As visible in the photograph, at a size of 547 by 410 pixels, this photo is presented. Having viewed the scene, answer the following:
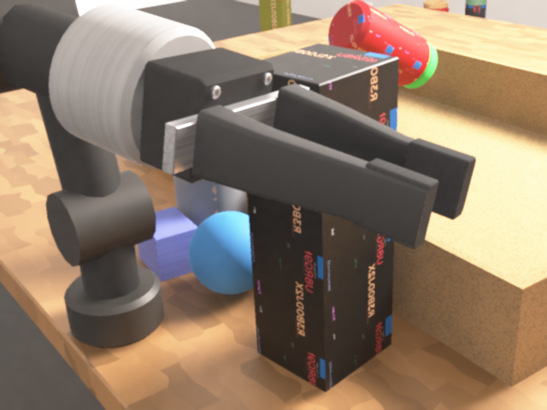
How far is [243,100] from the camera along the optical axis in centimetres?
30.8

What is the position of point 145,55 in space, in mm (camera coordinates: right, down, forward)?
(-51, -60, 301)

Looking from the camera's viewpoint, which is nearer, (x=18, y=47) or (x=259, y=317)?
(x=18, y=47)

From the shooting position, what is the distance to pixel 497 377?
49.8 centimetres

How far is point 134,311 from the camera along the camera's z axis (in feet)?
1.768

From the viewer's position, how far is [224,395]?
19.52 inches

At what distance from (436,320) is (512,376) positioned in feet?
0.225

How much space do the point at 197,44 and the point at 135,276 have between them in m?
0.271

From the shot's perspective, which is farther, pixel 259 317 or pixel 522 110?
pixel 522 110

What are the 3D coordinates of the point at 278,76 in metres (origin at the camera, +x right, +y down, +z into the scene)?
(0.003, -0.073, 0.424)

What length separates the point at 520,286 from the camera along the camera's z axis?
1.511ft

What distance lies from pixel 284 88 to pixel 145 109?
5.9 cm

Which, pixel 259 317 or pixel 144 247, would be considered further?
pixel 144 247

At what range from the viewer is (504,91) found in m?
0.924

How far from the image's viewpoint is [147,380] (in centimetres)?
51.3

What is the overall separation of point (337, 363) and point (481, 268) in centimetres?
11.2

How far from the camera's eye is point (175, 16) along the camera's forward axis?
5.011 metres
